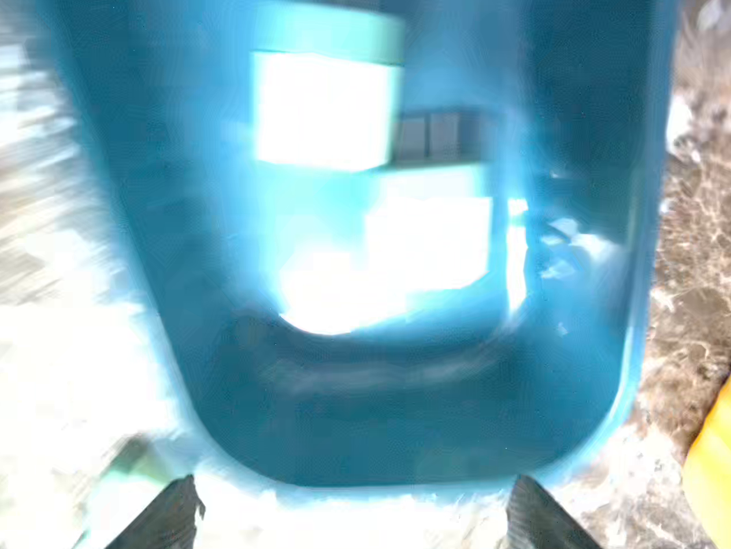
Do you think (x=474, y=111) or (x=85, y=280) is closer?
(x=474, y=111)

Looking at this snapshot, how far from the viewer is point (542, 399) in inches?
6.89

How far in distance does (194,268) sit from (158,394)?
0.353ft

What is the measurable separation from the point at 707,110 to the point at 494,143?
8.6 cm

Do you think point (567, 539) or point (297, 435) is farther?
point (297, 435)

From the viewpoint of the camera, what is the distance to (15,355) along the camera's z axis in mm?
223

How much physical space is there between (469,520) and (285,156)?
231 mm

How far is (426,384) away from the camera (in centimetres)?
20.2

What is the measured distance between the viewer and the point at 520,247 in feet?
0.615

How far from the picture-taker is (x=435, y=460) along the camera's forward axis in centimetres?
17.0

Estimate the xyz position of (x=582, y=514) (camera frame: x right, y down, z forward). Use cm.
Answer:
(12.9, 13.4, 24.2)

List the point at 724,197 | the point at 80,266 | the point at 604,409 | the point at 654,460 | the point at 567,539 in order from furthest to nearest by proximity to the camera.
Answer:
the point at 654,460, the point at 80,266, the point at 724,197, the point at 604,409, the point at 567,539

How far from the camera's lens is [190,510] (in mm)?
90

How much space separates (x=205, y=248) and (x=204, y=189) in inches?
0.98

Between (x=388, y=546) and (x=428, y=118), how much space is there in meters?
0.248

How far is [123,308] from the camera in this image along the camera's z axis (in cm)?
20.9

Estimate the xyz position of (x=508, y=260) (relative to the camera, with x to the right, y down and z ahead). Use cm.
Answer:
(6.8, -0.6, 19.0)

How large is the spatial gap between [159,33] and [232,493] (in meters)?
0.245

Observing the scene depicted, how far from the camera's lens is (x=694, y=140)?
0.172 metres

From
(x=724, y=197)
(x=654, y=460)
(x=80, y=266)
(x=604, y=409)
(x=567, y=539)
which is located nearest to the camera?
(x=567, y=539)

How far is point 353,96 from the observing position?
14.5 centimetres

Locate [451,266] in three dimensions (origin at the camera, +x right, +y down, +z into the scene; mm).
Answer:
(41, -4, 192)

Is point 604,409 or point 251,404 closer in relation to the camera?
point 604,409
